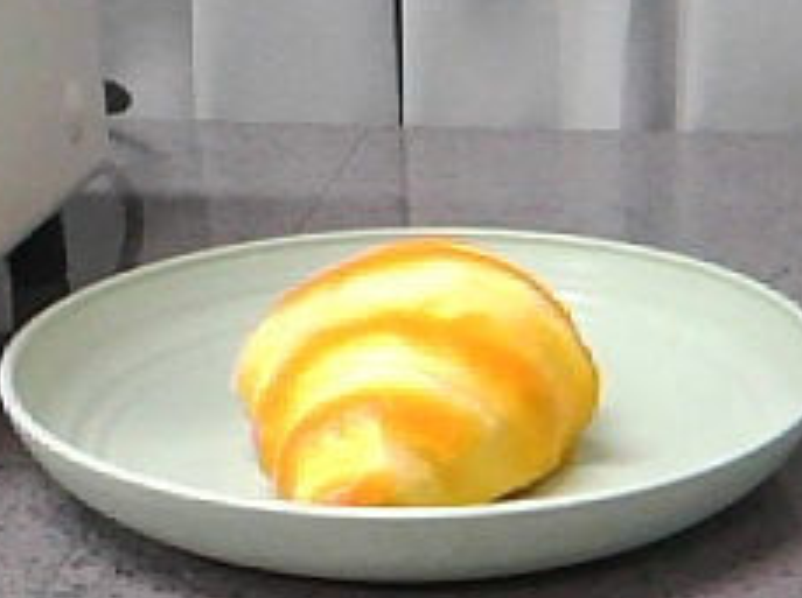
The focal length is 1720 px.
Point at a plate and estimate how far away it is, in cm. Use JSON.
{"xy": [716, 368], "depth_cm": 45.2}
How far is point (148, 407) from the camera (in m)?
0.43
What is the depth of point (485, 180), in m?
0.68
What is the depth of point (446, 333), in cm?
37.6
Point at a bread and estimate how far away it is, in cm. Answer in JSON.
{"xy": [418, 372], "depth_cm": 36.7}
